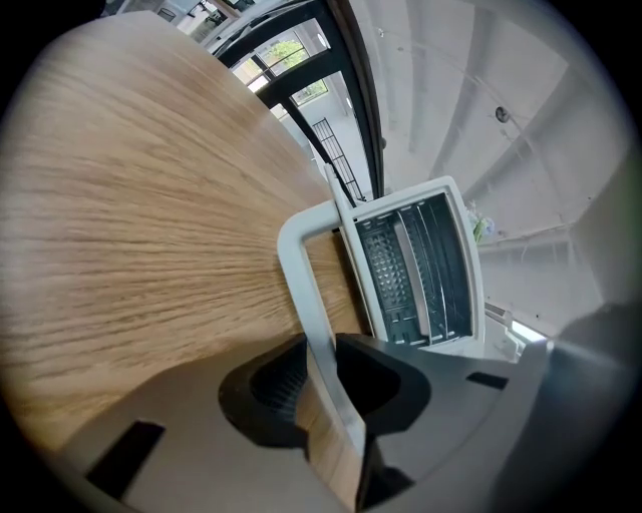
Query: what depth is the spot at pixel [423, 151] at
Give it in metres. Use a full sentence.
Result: The spot at pixel [423, 151] sits 4.00 m from the camera.
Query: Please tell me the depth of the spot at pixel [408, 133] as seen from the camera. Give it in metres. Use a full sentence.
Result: The spot at pixel [408, 133] lies at roughly 4.12 m from the camera.
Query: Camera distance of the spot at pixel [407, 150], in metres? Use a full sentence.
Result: Along the camera's viewing axis, the spot at pixel [407, 150] is 4.78 m out.
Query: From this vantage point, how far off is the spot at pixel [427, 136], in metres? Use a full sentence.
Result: As far as I can tell, the spot at pixel [427, 136] is 3.34 m from the camera.
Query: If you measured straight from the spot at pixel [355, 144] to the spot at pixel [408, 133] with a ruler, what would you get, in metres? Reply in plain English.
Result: Straight-line distance, the spot at pixel [355, 144] to the spot at pixel [408, 133]: 2.39 m.
